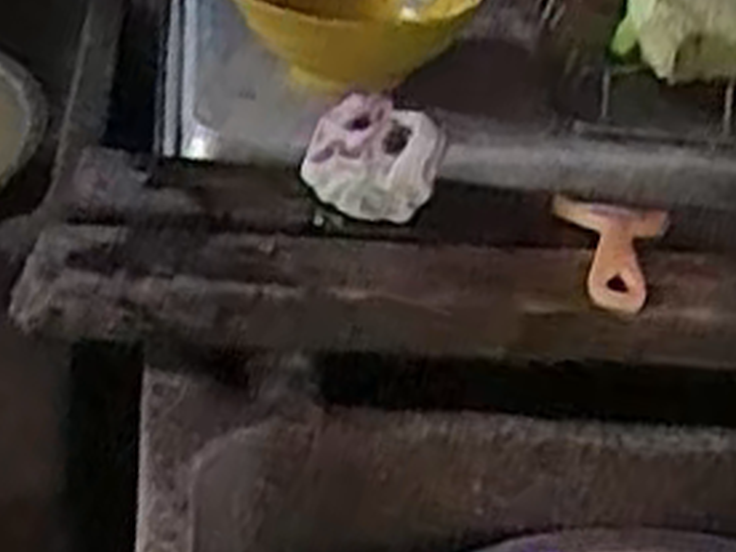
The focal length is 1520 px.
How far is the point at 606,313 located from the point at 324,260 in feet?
0.497

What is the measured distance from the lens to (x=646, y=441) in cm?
81.6

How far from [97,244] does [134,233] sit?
0.073 ft

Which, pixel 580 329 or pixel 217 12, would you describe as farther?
pixel 217 12

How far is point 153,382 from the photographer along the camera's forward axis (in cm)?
77.2

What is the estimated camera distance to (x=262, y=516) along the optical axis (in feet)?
2.643

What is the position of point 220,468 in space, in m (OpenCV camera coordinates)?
(-0.074, 0.096, 0.762)

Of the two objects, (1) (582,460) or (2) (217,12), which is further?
(2) (217,12)

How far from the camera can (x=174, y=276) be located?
2.614 feet

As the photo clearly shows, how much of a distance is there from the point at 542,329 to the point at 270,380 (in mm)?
152

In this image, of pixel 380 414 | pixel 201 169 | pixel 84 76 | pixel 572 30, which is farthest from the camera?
pixel 84 76

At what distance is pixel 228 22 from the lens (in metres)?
1.032

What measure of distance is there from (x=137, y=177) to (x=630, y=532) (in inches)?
13.35

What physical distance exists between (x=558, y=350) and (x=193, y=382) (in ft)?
0.650

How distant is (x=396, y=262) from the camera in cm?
81.6

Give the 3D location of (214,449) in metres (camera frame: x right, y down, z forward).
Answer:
(-0.075, 0.085, 0.745)

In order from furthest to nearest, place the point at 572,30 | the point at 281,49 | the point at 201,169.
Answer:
1. the point at 572,30
2. the point at 281,49
3. the point at 201,169

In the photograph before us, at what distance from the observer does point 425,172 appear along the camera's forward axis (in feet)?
2.838

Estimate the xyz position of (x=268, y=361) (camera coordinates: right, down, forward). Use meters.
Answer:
(-0.051, 0.044, 0.777)

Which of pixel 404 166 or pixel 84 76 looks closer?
pixel 404 166

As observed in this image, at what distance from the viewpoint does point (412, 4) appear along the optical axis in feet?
3.331

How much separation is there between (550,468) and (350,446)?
10.5 centimetres

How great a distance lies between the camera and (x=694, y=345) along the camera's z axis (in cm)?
82.8
